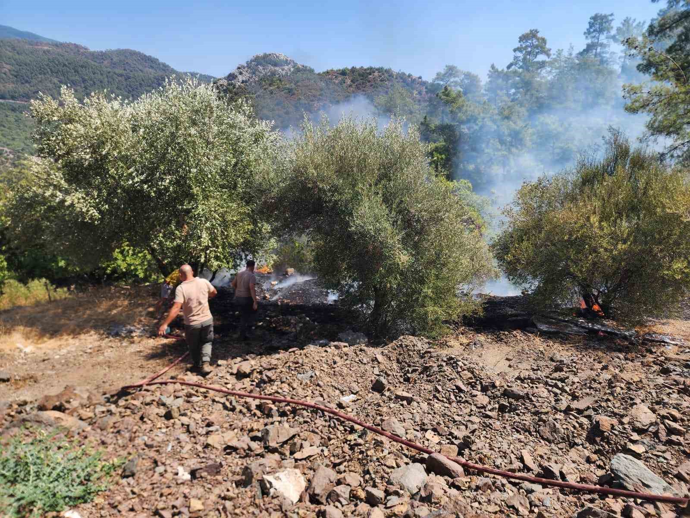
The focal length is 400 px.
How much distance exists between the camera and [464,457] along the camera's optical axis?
193 inches

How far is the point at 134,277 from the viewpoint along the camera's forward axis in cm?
1566

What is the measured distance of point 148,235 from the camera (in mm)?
11109

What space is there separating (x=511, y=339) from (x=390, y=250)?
422 cm

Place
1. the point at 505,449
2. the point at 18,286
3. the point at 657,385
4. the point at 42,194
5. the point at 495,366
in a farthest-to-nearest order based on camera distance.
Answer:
the point at 18,286 → the point at 42,194 → the point at 495,366 → the point at 657,385 → the point at 505,449

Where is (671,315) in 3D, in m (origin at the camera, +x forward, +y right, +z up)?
(11.28, 9.22, -1.59)

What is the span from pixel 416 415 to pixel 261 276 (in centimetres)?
1356

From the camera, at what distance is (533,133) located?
5038cm

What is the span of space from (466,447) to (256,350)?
224 inches

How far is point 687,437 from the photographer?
199 inches

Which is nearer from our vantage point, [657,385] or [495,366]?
[657,385]

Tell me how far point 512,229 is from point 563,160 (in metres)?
38.5

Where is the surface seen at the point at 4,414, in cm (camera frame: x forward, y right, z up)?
(595, -508, -232)

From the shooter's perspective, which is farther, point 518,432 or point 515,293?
point 515,293

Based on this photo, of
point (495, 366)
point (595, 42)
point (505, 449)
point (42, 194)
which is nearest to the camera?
point (505, 449)

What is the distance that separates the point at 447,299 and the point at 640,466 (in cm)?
644

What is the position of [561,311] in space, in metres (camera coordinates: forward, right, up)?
(12.40, 6.72, -1.61)

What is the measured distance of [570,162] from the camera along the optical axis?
44750 mm

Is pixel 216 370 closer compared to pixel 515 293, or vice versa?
pixel 216 370

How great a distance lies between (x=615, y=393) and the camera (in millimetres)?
6230

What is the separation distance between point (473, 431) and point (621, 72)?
80.5 meters

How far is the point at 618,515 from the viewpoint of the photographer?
3.83 meters

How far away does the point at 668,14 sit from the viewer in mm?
18906
